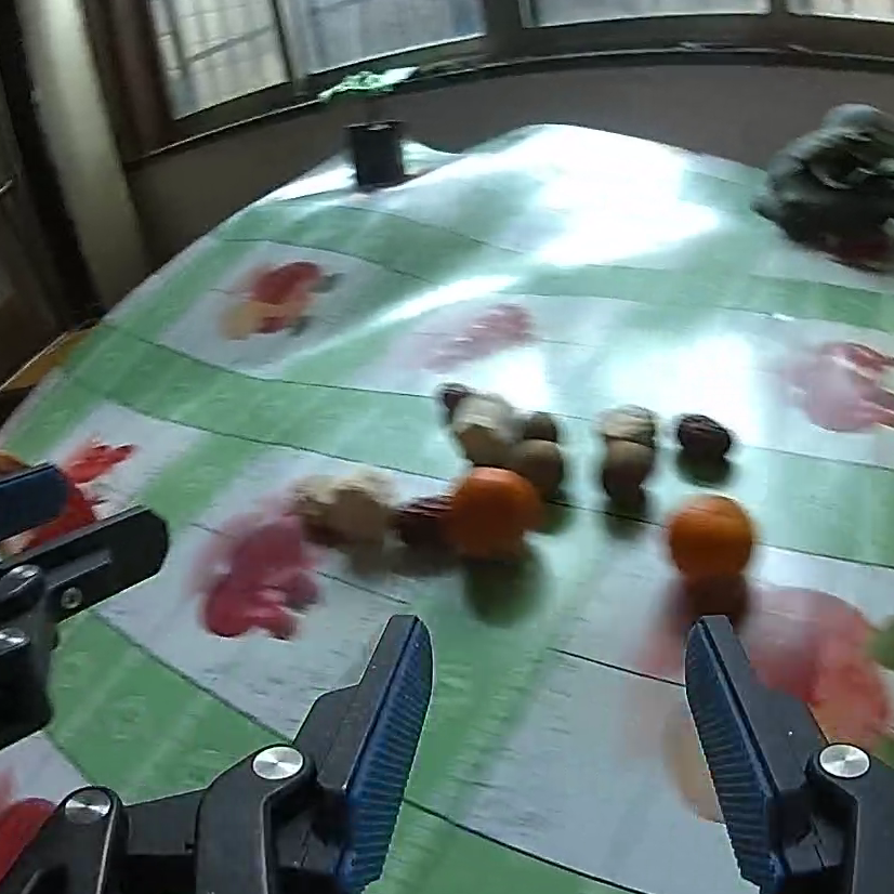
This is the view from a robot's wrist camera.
Relative to the small orange @ (707, 529), where is the glossy round orange @ (497, 505) along the camera's left/right, up/down and forward/back axes?

0.07 m left; 0.01 m up; 0.02 m forward

Is the small orange @ (707, 529) narrow enough for the jaws at an opening of 0.016 m?

no

